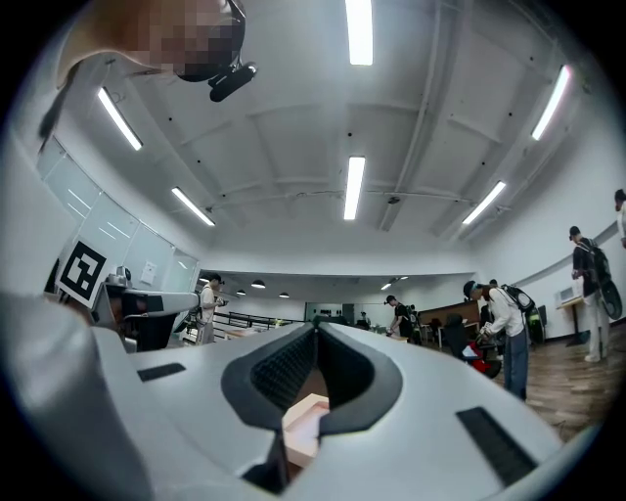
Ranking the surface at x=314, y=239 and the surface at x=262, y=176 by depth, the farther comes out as the surface at x=314, y=239.
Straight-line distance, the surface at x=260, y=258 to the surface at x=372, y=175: 3.26 metres.
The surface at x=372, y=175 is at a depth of 2.58 metres.
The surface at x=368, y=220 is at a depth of 3.78 metres.
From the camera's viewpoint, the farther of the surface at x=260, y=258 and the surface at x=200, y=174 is the surface at x=260, y=258.
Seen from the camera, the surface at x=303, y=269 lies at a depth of 3.50 metres.
